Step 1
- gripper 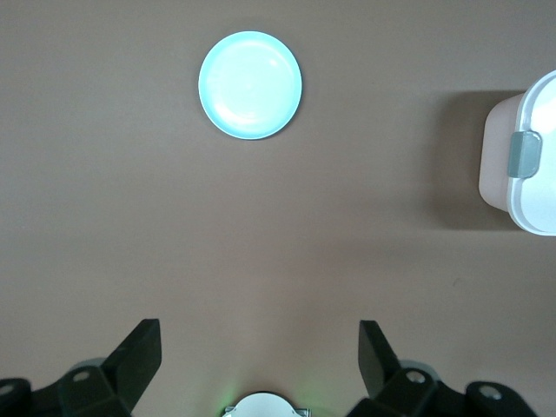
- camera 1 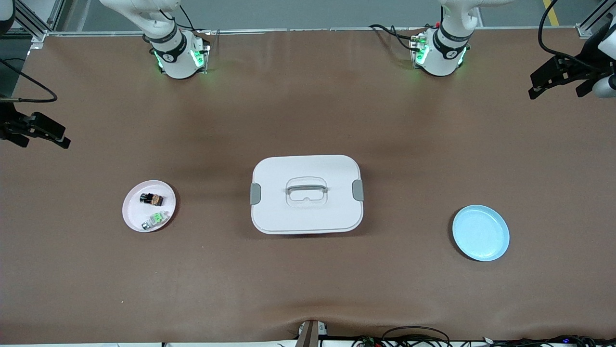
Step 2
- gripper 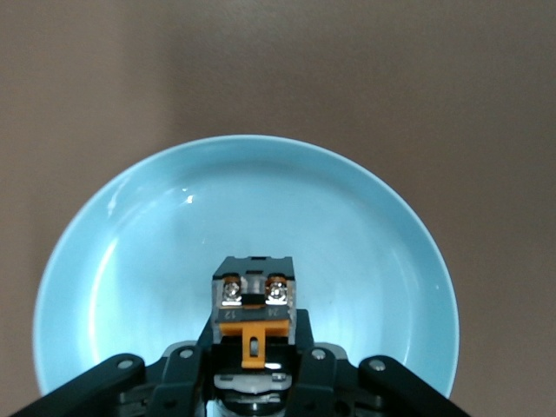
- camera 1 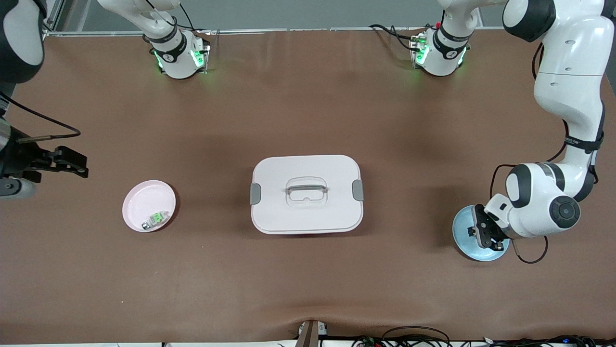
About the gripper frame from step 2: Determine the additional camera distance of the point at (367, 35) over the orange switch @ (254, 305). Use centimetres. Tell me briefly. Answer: About 3.4 cm.
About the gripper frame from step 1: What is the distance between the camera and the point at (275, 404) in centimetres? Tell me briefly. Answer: About 71.7 cm.
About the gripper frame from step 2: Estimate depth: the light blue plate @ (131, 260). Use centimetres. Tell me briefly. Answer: Somewhere near 15.4 cm.
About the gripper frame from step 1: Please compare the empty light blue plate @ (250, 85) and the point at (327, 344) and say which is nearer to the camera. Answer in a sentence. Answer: The empty light blue plate @ (250, 85) is in front.
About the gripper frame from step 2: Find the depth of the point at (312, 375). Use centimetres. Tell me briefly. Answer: 10.0 cm, roughly.
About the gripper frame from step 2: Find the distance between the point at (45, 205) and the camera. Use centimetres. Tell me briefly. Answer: Roughly 15.9 cm.
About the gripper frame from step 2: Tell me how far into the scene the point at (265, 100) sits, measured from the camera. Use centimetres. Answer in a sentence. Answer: The point at (265, 100) sits about 15.5 cm away.
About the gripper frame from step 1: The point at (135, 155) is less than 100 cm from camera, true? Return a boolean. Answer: True
